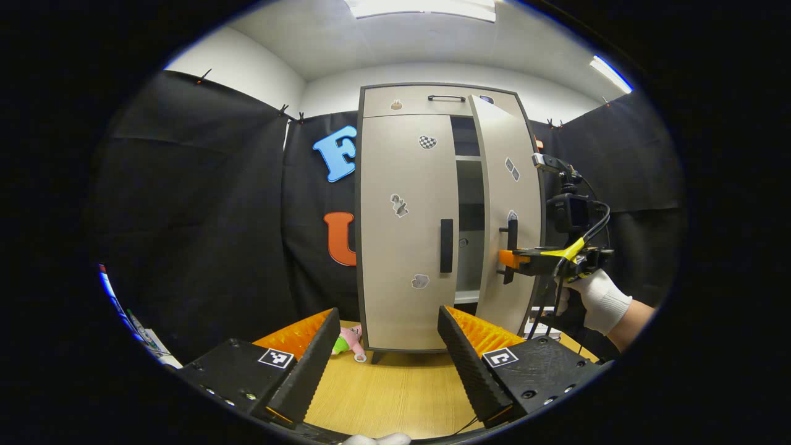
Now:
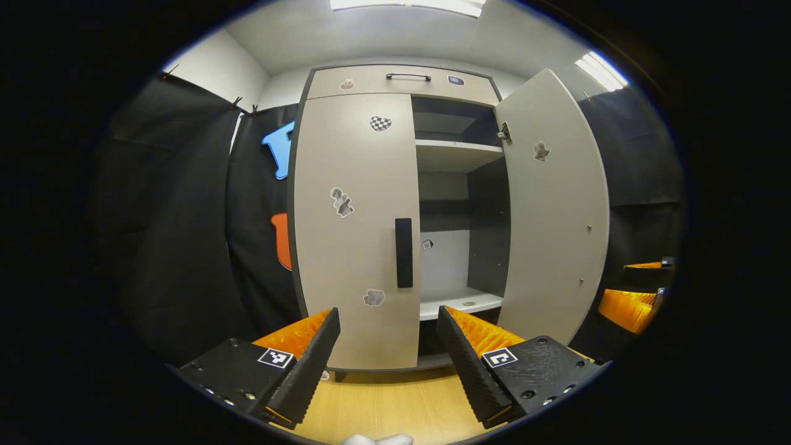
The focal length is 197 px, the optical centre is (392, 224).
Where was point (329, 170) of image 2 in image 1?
[388, 180]
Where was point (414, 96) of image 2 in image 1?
[452, 117]
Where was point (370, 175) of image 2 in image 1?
[421, 184]
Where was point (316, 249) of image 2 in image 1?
[378, 242]
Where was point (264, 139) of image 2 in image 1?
[315, 145]
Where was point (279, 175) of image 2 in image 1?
[331, 179]
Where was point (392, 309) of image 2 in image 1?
[434, 291]
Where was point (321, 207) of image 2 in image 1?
[383, 210]
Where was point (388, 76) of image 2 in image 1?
[429, 98]
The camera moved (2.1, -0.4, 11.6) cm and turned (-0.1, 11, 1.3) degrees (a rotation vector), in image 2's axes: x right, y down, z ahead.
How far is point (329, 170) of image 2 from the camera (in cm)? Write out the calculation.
Same point in image 1: (388, 180)
Lens distortion: too large to triangulate
Depth ≈ 38.0 cm
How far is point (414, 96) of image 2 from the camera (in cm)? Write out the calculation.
Same point in image 1: (452, 117)
Lens distortion: too large to triangulate
Depth ≈ 41.1 cm
